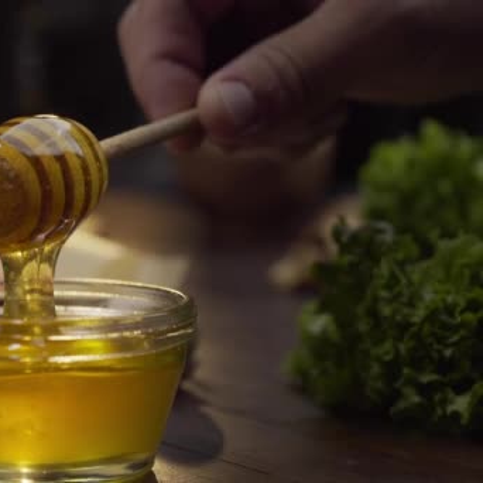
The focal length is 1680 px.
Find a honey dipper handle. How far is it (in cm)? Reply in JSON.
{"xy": [150, 133], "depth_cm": 40.5}
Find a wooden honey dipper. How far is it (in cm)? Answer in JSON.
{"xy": [43, 177], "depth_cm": 34.7}
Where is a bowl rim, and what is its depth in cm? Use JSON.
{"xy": [58, 326], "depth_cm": 34.4}
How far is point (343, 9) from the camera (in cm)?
40.7
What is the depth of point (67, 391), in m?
0.345
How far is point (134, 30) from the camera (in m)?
0.485
